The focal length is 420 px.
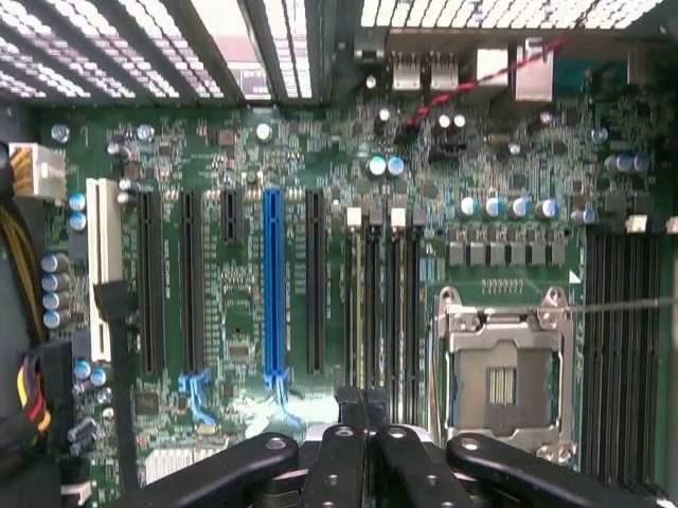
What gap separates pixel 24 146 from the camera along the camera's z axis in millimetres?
183

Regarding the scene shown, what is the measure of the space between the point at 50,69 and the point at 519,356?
24.7 cm

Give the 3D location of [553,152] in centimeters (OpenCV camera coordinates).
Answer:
(11.1, -5.5, 21.3)

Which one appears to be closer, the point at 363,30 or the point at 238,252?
the point at 363,30

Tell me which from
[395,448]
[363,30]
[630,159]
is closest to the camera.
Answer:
[395,448]

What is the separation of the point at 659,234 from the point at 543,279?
0.211 ft

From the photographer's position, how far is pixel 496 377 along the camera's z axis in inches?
8.43

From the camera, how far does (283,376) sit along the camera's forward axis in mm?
203

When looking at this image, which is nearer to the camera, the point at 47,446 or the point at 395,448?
the point at 395,448

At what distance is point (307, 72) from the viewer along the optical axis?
0.167 metres

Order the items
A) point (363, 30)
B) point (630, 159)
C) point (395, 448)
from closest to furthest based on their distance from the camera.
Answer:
point (395, 448)
point (363, 30)
point (630, 159)

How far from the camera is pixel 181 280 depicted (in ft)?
0.683

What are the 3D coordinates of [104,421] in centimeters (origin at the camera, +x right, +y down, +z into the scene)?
(-12.0, 8.4, 21.3)

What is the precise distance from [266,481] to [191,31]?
0.134 meters

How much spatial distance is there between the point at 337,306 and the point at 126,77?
138mm

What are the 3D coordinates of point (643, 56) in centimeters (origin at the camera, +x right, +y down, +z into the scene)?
(13.9, -9.2, 18.8)

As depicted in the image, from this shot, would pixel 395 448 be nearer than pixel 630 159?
Yes

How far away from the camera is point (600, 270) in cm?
21.4

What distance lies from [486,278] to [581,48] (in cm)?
11.5

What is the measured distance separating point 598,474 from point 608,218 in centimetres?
13.5

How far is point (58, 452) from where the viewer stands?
0.196 meters

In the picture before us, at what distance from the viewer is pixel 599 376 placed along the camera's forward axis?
21.7 centimetres

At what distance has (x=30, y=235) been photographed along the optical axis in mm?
194
